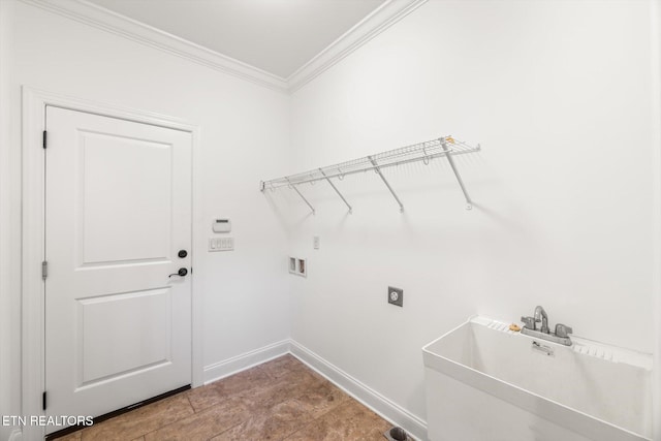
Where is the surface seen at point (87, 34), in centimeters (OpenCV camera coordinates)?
(-166, -127, 189)

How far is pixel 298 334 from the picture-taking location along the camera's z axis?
2.78 metres

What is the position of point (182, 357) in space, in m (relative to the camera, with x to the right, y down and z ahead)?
(-1.20, 1.11, 2.24)

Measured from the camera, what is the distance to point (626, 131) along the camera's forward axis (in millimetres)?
1063

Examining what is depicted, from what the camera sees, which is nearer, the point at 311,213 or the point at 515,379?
the point at 515,379

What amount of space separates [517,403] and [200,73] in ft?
9.53

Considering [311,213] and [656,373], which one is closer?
[656,373]

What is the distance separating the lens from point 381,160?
193 cm

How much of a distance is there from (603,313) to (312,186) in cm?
208

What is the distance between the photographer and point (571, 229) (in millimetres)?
1179

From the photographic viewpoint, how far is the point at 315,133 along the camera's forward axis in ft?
8.48

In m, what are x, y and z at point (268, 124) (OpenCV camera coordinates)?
(-0.63, -0.96, 2.78)

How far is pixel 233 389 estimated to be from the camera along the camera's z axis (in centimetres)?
225

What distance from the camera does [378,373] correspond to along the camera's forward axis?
1.98 metres

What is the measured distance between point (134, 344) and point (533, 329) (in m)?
2.52

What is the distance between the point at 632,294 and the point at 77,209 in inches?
117

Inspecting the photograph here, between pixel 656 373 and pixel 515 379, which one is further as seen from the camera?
pixel 515 379

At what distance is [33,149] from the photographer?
1700 mm

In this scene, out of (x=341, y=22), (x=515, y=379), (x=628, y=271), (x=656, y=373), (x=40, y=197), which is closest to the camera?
(x=656, y=373)

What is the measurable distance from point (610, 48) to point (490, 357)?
1.41 m

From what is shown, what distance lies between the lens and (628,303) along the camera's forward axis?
3.47 feet

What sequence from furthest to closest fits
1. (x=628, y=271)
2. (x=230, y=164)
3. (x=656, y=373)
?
(x=230, y=164)
(x=628, y=271)
(x=656, y=373)

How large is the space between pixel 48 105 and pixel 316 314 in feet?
8.00
